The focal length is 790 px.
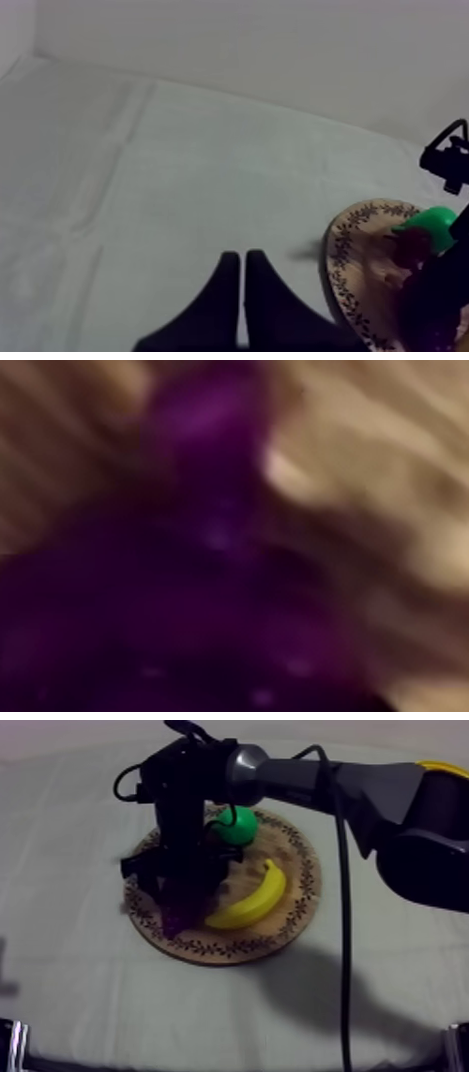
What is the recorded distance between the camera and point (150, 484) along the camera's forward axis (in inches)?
5.21

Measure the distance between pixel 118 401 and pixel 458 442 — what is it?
5.8 centimetres

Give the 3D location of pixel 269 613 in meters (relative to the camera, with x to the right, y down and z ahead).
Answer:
(0.005, 0.011, 0.107)

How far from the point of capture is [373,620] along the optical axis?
144mm

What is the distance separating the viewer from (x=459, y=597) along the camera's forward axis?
0.468 ft

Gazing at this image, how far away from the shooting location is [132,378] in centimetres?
12.7

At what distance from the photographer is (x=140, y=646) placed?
101mm

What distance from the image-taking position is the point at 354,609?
0.143 metres

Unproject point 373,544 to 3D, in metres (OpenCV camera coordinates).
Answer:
(0.025, 0.002, 0.138)

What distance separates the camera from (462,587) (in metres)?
0.142

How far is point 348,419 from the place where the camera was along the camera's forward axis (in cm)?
13.0

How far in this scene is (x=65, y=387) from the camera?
0.126 m

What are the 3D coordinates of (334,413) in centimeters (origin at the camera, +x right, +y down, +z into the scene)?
(1.7, -2.0, 13.0)
